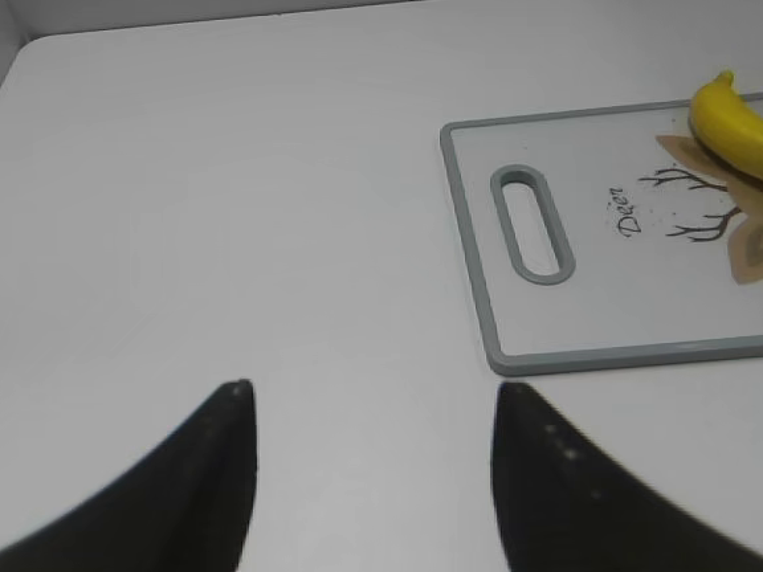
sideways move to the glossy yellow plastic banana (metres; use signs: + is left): -0.25
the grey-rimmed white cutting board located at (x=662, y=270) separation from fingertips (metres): 0.35
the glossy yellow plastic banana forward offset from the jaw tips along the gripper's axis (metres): 0.34
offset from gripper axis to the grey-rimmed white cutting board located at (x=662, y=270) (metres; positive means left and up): [-0.19, -0.08]
